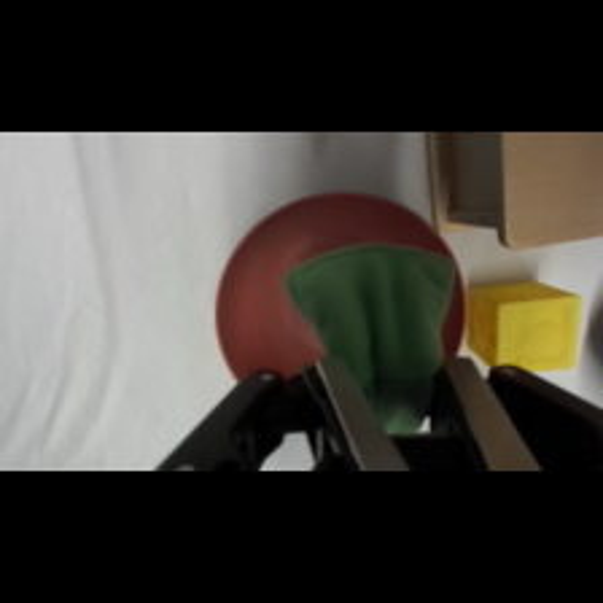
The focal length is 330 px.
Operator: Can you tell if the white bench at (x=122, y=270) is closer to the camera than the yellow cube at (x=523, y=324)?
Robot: nope
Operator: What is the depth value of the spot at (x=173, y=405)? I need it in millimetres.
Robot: 314 millimetres
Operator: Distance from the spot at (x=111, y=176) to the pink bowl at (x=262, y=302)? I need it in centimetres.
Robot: 15.9 centimetres
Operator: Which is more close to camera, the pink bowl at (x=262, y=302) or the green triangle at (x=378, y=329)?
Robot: the green triangle
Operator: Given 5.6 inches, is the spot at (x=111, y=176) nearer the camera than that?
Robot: nope
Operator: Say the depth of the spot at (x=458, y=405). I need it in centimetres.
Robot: 9.0 centimetres
